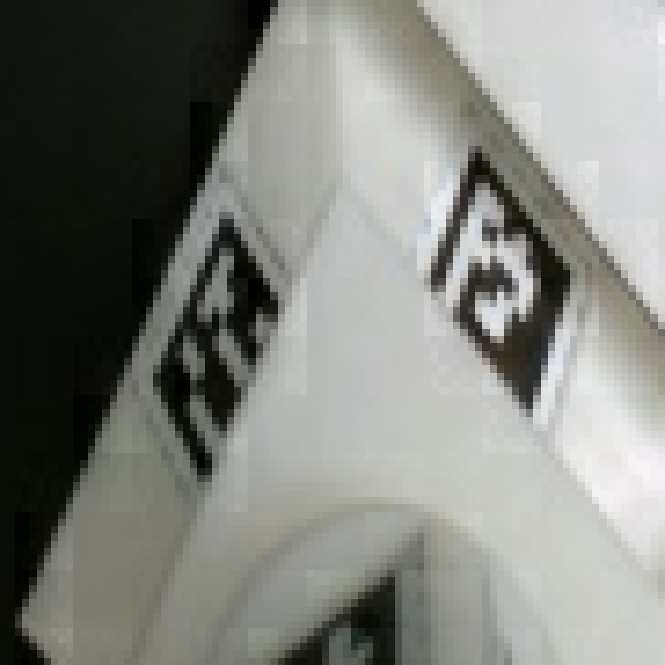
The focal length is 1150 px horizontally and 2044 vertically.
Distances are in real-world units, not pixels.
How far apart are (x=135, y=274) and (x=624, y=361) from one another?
8.1cm

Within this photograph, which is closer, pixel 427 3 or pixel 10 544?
pixel 427 3

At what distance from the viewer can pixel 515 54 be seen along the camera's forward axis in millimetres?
161

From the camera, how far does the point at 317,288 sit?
133mm

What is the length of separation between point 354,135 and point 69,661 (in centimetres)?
6.9

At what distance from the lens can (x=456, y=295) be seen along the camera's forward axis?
0.176 meters

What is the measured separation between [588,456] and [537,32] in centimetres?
4.2

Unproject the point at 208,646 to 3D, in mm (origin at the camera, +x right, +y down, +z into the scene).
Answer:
(-15, 21, 138)

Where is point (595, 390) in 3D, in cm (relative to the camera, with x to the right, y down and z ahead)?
(4.2, 0.5, 18.1)

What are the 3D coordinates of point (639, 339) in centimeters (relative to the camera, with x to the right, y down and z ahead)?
(4.9, 0.1, 18.2)

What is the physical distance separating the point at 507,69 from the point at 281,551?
0.186 ft

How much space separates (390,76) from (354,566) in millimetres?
70

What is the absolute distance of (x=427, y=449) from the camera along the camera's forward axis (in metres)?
0.134

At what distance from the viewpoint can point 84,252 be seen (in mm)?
196

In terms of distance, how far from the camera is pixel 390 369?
0.134 metres

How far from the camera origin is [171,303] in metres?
0.188

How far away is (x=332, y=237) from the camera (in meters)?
0.133

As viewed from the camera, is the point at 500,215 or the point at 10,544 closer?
the point at 500,215

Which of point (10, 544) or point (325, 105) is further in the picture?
point (10, 544)

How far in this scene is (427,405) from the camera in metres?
0.134
